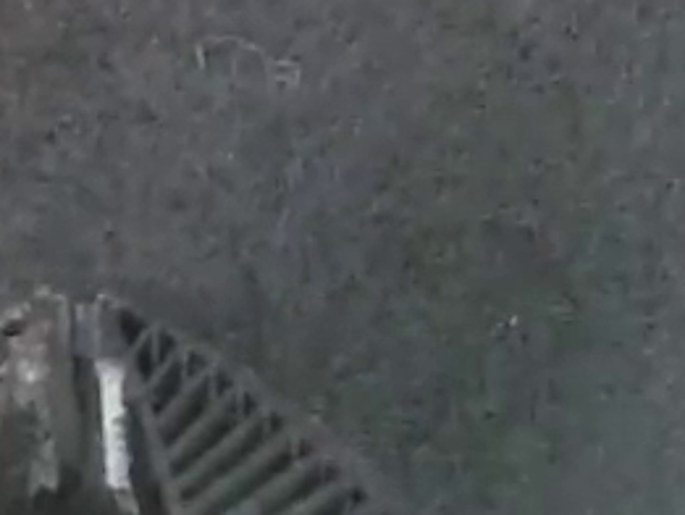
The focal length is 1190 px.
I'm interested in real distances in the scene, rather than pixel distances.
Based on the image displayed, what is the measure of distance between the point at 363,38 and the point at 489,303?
0.037 m

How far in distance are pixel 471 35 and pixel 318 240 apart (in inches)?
1.29

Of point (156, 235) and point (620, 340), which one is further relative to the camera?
point (620, 340)

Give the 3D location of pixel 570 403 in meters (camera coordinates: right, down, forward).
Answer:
(0.029, 0.018, 0.161)

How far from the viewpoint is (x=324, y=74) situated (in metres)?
0.141

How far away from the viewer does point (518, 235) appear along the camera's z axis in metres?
0.156

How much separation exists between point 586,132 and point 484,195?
0.057 ft

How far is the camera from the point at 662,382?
0.551 feet

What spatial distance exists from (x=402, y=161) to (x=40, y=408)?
56mm

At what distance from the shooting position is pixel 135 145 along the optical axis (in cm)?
13.1

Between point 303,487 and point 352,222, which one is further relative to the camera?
point 352,222

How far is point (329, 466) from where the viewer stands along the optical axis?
3.98 inches

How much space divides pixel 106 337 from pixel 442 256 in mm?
49

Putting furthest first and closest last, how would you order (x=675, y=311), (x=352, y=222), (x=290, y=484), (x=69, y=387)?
(x=675, y=311) → (x=352, y=222) → (x=69, y=387) → (x=290, y=484)

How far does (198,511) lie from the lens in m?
0.097

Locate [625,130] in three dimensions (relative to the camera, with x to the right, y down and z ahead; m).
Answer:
(0.037, -0.017, 0.162)

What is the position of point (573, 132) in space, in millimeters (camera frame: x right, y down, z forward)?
(29, -16, 159)

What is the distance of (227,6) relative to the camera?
136 millimetres

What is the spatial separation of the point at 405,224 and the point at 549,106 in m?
0.026

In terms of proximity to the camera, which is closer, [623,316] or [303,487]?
[303,487]

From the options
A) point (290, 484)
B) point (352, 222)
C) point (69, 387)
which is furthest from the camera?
point (352, 222)

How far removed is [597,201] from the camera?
0.528 feet

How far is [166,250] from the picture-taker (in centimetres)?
13.3
